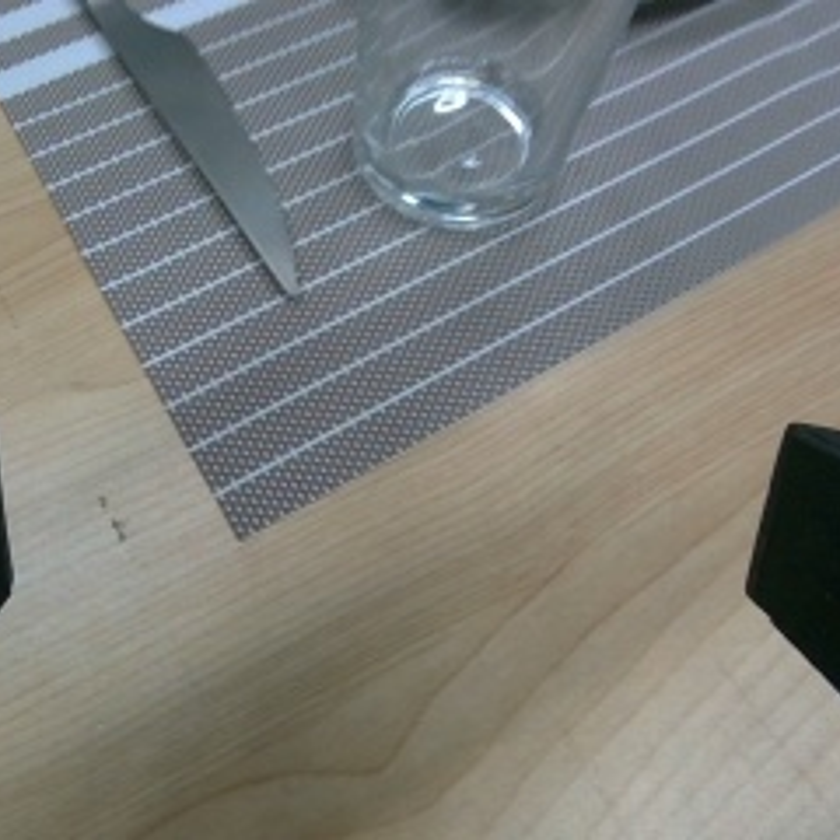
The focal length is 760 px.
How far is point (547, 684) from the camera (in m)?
0.159
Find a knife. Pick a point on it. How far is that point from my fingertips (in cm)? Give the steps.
Where the fingertips would meet: pixel (373, 470), depth ≈ 11.4 cm
Knife: pixel (166, 64), depth ≈ 22.4 cm
Ahead = object depth − fingertip depth = 22.4 − 11.4 = 11.0 cm
Right of the fingertips ≈ -5.2 cm
Down from the fingertips ≈ -11.3 cm
Distance = √(ahead² + right² + down²) = √(11.0² + (-5.2)² + (-11.3)²) = 16.6 cm
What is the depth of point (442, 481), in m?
0.176
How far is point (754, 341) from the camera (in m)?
0.189
